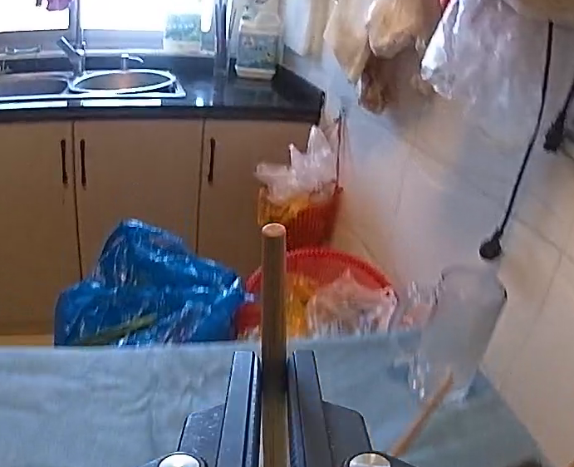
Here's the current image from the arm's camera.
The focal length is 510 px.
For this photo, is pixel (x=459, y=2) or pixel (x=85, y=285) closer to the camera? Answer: Pixel (x=459, y=2), it seems.
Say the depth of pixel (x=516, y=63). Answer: Maybe 652 mm.
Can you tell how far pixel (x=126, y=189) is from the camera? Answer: 1409 mm.
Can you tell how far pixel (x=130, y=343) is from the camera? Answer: Roughly 756 mm from the viewpoint.
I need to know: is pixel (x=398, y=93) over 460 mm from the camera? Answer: Yes
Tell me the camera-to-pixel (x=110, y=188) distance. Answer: Close to 1392 mm.
